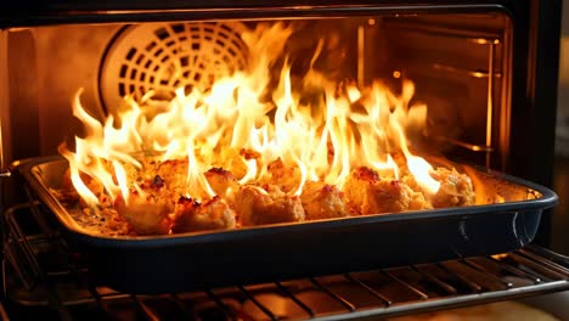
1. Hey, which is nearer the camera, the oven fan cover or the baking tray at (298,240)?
baking tray
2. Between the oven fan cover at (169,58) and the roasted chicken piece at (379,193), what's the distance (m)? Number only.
0.31
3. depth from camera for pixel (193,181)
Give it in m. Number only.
1.34
